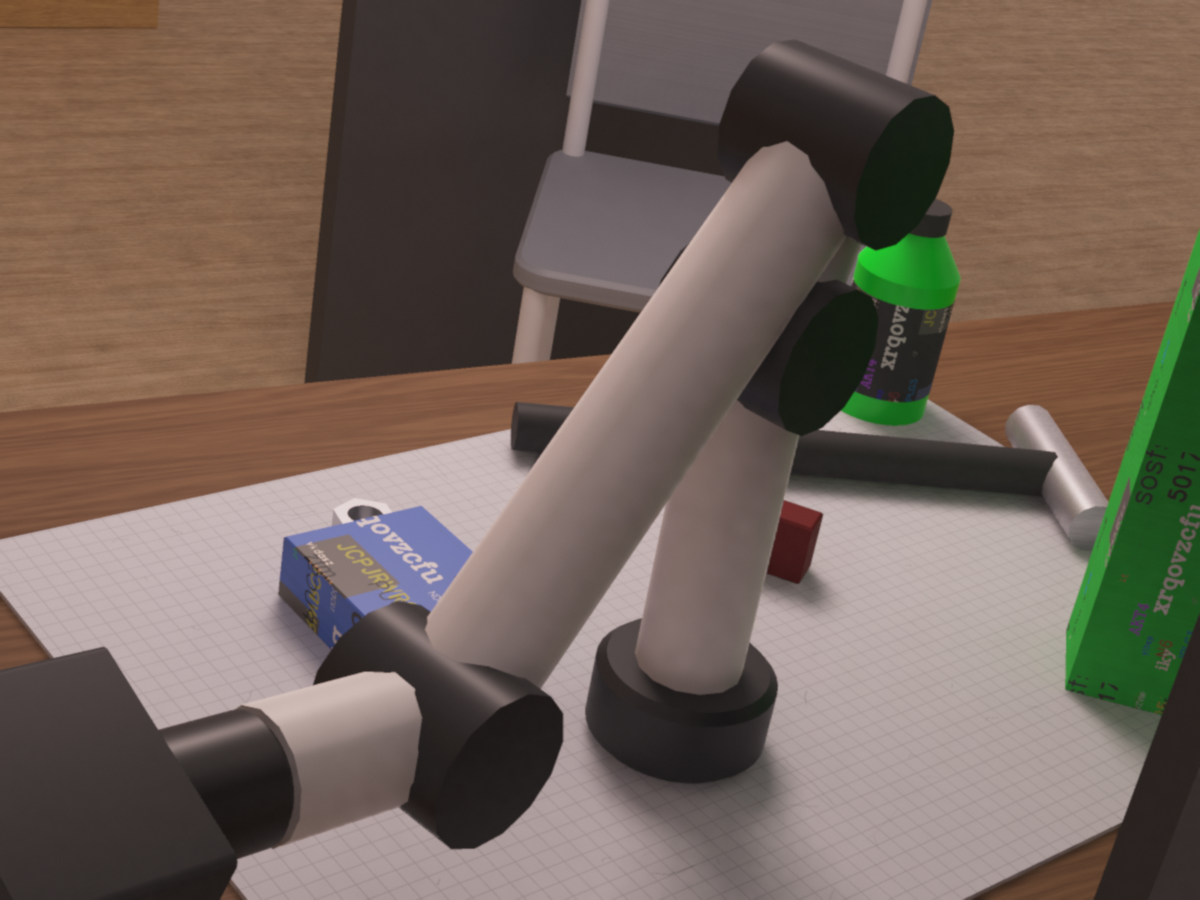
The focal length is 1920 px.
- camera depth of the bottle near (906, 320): 104.4cm
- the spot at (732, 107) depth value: 67.7cm
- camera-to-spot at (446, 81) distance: 243.1cm
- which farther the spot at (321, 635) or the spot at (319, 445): the spot at (319, 445)
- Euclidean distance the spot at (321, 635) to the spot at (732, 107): 28.7cm
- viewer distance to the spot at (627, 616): 85.9cm
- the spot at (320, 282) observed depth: 251.3cm
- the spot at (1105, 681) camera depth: 85.7cm
